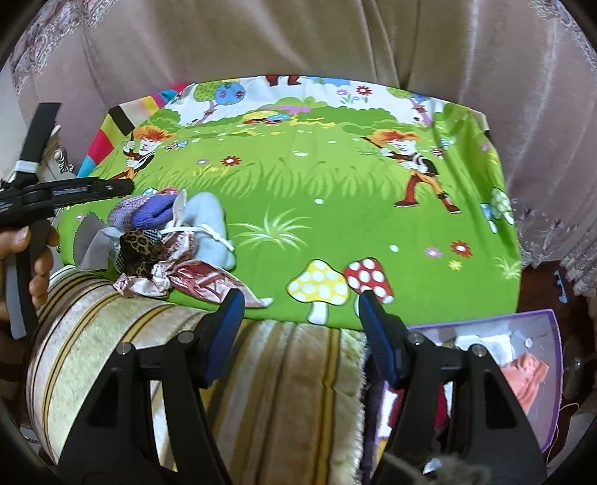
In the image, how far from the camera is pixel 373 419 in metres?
0.15

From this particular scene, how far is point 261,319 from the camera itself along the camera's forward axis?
0.720ft

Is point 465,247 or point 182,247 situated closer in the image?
point 182,247

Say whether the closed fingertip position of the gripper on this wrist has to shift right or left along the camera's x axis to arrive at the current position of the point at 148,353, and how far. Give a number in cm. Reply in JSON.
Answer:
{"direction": "left", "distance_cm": 6.0}

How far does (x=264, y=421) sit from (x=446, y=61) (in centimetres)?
73.8

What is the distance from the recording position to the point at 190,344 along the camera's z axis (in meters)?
0.07

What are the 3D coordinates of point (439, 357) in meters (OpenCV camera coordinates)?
(0.048, 0.043, 0.061)

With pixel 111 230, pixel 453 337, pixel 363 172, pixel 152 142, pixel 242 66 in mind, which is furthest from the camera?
pixel 242 66

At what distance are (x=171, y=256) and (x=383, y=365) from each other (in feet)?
0.74

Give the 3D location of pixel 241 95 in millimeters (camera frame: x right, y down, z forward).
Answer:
(-178, -410, 584)

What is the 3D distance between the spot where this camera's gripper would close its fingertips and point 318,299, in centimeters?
10.7

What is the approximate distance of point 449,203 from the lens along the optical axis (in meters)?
0.31

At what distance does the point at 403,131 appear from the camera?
18.07 inches

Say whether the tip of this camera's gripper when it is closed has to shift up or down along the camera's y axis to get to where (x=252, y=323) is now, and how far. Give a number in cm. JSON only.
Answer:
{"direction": "down", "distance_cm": 4.8}

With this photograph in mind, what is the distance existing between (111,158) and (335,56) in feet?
2.04

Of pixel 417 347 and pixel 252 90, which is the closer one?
pixel 417 347

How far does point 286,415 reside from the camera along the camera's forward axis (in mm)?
116

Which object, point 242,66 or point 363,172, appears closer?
point 363,172

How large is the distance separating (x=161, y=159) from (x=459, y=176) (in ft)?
1.98

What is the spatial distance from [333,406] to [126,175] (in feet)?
1.82

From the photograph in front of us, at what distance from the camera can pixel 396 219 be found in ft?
0.97

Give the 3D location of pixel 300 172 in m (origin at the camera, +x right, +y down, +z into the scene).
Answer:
(-0.002, -0.094, 0.358)

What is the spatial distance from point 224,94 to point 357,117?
40.5 cm

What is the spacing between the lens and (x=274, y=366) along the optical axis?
15.0 cm

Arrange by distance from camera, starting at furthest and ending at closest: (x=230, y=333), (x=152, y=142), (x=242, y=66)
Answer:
(x=242, y=66)
(x=152, y=142)
(x=230, y=333)

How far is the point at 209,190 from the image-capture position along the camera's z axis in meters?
0.34

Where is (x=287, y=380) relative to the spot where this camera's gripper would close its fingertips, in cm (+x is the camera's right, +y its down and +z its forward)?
(-1.1, 7.0, 1.2)
